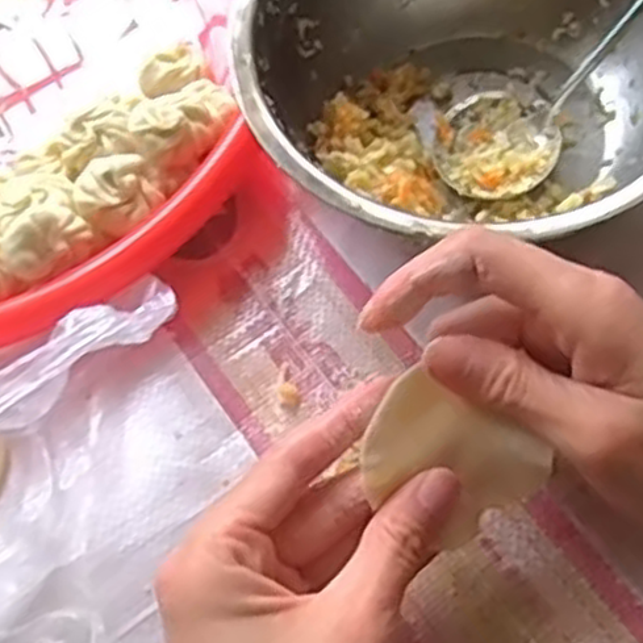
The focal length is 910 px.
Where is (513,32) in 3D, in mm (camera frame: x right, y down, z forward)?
(89, -135, 412)

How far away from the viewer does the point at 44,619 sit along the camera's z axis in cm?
32.3

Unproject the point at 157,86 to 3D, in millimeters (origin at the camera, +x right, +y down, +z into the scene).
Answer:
(-72, -104, 403)

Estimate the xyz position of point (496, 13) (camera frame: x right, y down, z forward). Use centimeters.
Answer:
(8.2, -14.4, 41.3)

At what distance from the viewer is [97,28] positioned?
1.457 ft

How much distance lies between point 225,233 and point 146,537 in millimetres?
126

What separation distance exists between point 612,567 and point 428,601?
64 millimetres

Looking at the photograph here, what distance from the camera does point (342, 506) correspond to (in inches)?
11.36

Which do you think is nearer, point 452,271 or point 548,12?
point 452,271

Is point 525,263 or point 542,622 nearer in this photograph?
point 525,263

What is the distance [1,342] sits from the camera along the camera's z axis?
0.35 meters

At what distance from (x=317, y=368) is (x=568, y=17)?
199 mm

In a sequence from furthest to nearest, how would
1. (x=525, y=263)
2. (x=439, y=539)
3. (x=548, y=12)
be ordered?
(x=548, y=12), (x=439, y=539), (x=525, y=263)

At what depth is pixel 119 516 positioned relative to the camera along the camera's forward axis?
34.3 centimetres

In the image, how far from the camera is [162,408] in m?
0.36

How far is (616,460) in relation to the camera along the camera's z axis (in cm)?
25.8

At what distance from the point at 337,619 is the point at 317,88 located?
231 mm

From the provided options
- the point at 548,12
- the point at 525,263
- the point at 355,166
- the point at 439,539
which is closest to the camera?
the point at 525,263

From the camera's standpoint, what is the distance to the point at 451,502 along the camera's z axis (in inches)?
11.27

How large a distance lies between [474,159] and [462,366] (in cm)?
13.2

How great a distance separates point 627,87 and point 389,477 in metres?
0.21

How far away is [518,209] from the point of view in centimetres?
37.1
